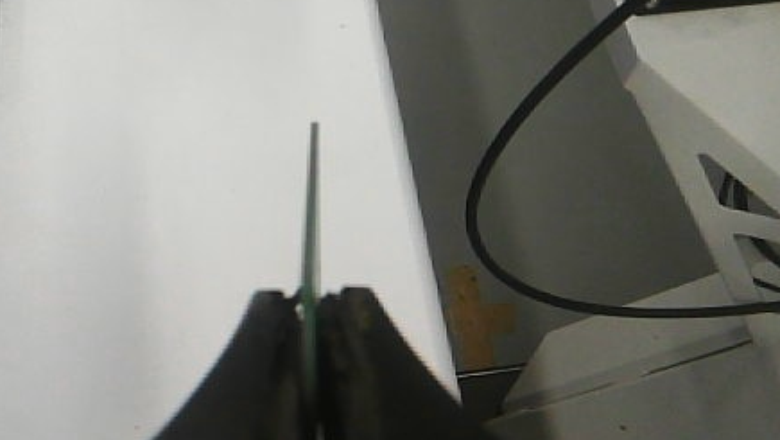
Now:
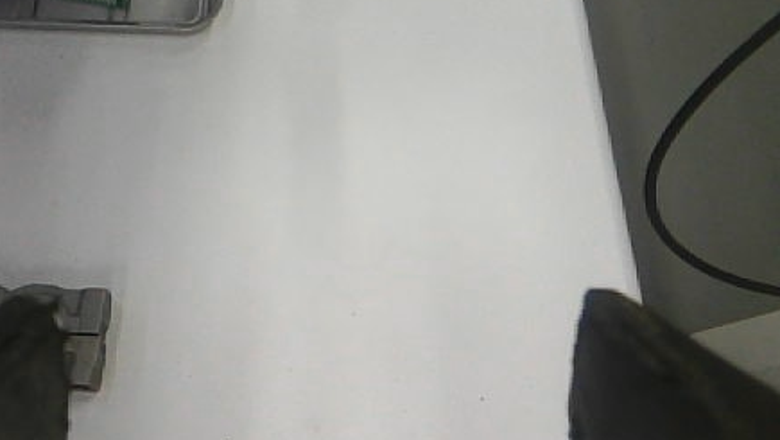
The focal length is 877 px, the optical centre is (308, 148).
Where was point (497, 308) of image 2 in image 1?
hidden
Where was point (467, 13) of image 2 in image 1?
[260, 62]
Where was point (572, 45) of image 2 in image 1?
[373, 91]
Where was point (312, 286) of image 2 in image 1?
[90, 398]
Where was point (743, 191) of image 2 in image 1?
[589, 180]
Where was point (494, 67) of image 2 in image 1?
[291, 121]
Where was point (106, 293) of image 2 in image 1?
out of view
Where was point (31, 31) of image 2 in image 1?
out of view
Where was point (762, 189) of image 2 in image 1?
[607, 177]
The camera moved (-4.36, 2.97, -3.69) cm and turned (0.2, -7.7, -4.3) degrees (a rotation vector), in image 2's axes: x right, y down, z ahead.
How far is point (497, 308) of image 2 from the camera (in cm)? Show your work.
In image 1: hidden, so can't triangulate
Estimated depth ~ 36.0 cm
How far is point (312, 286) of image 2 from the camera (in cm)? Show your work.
In image 1: (90, 398)
Lens distortion: small
With the camera's turn undone = (90, 398) rotated by (-0.2, 7.7, 4.3) degrees = (194, 383)
Shift in x = 194 - 312 = -118 px
Pixels from centre = 194 - 308 = -114 px
Depth = (focal length * move right - pixels from centre * move ahead) / shift = (877 * (-4.36) - (-114) * (-3.69)) / (-118) = (-3823.72 - 420.66) / (-118) = -4244.38 / (-118) = 36.0 cm
